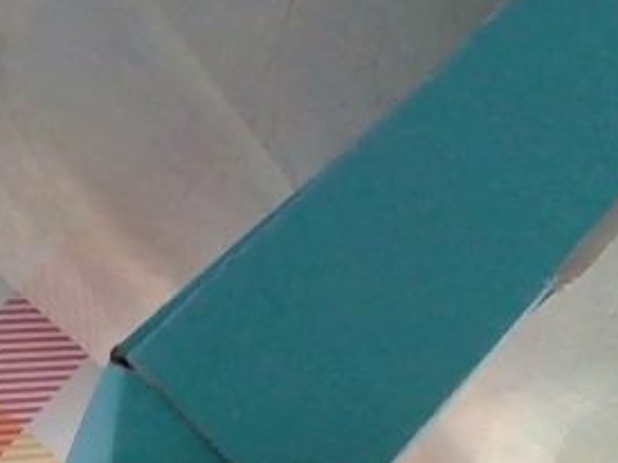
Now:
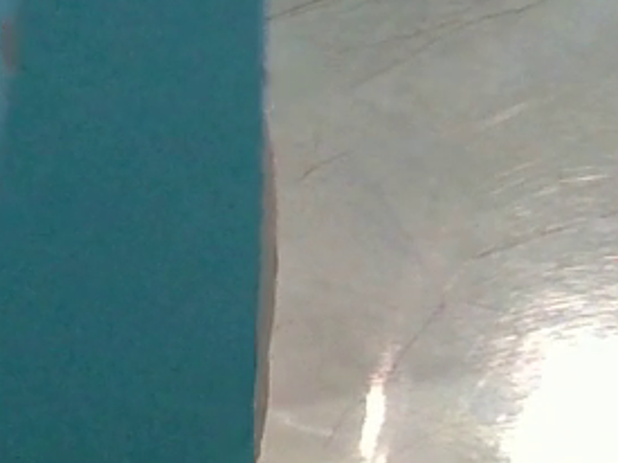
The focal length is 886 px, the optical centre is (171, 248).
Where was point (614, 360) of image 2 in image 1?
out of view
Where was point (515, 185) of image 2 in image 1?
out of view
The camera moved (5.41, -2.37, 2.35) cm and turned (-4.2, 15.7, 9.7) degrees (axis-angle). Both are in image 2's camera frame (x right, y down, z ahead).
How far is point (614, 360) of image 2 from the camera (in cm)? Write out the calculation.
Match in image 1: out of view, so can't triangulate
Estimated depth ≈ 19.4 cm
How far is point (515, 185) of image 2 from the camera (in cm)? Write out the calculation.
Match in image 1: out of view, so can't triangulate
Estimated depth ≈ 15.8 cm
